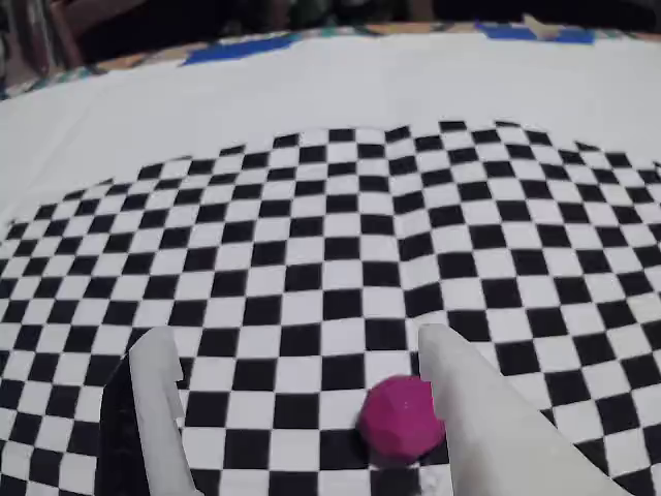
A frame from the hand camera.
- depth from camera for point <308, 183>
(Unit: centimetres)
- 36.5 cm
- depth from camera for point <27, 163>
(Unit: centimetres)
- 42.5 cm
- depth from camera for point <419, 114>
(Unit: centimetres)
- 42.5 cm
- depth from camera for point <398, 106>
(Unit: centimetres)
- 43.6 cm
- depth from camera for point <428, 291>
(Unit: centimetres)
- 28.4 cm
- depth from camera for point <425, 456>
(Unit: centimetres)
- 21.5 cm
